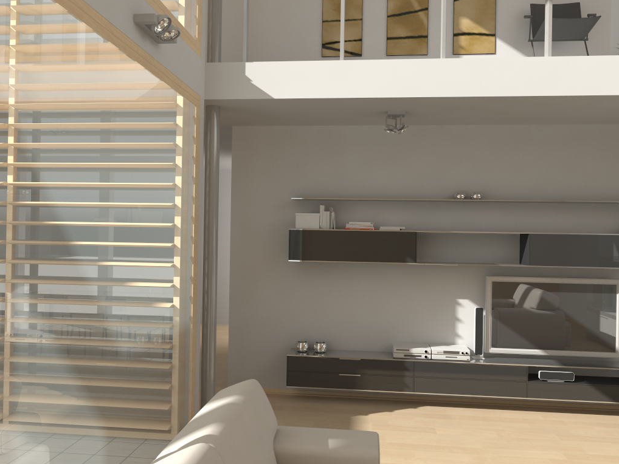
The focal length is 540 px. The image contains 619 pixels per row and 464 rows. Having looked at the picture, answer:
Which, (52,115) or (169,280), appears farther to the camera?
(169,280)

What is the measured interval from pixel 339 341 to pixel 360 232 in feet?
3.77

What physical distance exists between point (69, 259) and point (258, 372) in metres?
3.32

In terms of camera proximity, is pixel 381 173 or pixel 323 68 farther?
pixel 381 173

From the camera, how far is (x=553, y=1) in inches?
203

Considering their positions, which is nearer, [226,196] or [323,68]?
[323,68]

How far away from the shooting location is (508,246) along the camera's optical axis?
5.20 m

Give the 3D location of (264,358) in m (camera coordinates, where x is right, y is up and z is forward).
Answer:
(-0.45, -1.28, 5.46)

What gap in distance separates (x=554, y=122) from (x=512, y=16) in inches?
43.9

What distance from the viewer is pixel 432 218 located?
5277 millimetres

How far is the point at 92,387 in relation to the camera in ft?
8.82

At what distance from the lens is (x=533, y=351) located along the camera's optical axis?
16.7ft

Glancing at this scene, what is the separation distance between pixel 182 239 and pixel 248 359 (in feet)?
6.54

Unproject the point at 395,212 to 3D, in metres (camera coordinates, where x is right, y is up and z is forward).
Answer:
(0.85, 0.19, 5.32)

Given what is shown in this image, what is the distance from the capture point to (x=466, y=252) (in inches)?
206

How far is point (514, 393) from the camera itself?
16.1 feet

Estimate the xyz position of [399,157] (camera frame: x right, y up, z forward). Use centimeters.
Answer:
(89, 73, 531)

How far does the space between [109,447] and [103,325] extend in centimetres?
68

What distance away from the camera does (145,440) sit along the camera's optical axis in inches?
132

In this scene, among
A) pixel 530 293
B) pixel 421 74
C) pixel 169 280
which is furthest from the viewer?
pixel 530 293

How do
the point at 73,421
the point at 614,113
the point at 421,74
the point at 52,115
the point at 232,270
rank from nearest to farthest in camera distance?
the point at 52,115 < the point at 73,421 < the point at 421,74 < the point at 614,113 < the point at 232,270

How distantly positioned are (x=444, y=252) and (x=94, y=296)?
3515 mm

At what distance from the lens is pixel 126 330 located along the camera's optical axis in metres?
3.05
